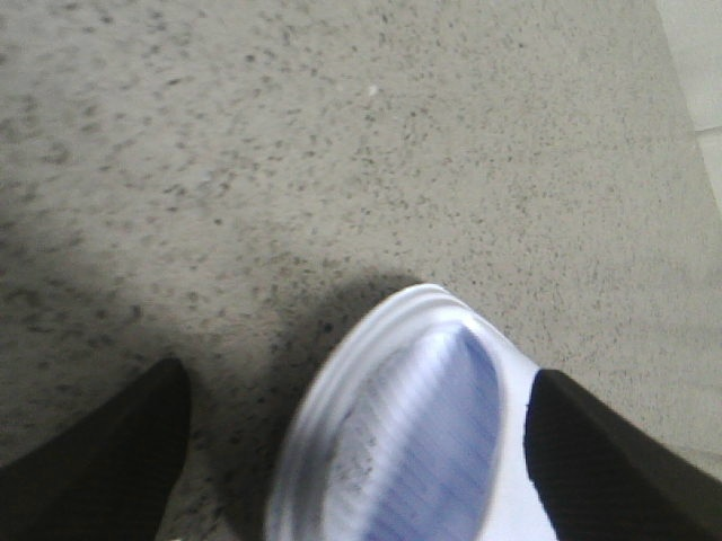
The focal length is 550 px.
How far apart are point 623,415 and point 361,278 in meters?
0.21

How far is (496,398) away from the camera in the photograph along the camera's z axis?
154mm

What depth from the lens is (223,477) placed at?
13.3 centimetres

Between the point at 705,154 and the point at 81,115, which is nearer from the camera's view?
the point at 81,115

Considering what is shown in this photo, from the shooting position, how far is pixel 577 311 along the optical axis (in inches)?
10.53

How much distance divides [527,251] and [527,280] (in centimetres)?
1.2

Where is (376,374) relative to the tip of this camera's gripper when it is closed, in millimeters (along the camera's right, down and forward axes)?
(4, -1, 22)

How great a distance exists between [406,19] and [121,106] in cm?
10.3

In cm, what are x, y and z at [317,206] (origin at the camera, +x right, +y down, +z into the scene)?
(-1.2, -1.1, 15.5)

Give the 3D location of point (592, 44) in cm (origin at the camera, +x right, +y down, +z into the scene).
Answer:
(11.8, -10.4, 28.6)

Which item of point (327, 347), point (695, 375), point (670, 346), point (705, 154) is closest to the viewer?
point (327, 347)

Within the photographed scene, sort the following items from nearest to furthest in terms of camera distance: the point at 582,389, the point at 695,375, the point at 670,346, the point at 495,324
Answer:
the point at 582,389 < the point at 495,324 < the point at 670,346 < the point at 695,375

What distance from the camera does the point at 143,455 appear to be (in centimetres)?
8.7

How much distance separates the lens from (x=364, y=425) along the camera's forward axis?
0.14 m

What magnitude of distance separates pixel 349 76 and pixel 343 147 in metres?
0.02

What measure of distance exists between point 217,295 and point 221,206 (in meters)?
0.02

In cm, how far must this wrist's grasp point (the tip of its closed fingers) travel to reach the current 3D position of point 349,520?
3.7

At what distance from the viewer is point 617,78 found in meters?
0.31

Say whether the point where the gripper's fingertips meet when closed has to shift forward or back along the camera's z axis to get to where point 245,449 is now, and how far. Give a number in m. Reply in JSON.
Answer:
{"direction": "forward", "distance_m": 0.021}

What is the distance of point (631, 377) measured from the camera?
0.32m

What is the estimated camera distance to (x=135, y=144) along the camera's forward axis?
11.9 cm

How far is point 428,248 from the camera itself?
189mm

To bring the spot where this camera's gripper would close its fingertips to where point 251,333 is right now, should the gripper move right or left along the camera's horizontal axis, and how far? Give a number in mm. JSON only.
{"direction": "left", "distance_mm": 27}

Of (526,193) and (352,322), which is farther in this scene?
(526,193)

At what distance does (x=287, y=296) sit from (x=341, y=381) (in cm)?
3.2

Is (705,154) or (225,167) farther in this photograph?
(705,154)

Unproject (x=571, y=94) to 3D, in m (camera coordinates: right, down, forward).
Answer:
(0.100, -0.074, 0.268)
